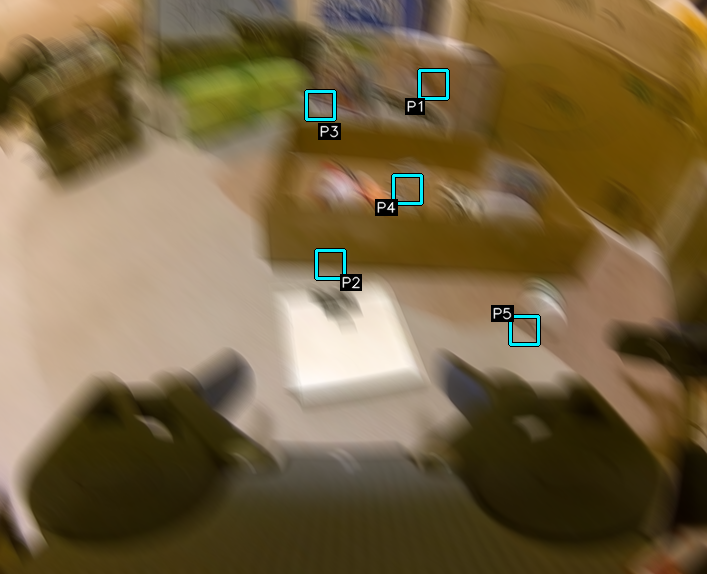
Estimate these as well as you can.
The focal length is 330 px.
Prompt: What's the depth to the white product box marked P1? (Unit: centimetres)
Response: I'd say 37.0 cm.

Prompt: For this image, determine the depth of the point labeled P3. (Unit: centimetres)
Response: 61.7 cm, roughly.

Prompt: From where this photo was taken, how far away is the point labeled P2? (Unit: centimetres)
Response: Roughly 27.4 cm from the viewpoint.

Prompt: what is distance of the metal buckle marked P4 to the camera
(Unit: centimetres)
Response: I'd estimate 39.0 cm.

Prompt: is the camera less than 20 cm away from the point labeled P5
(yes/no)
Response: No.

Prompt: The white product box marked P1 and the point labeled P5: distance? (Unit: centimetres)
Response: ~32.7 cm

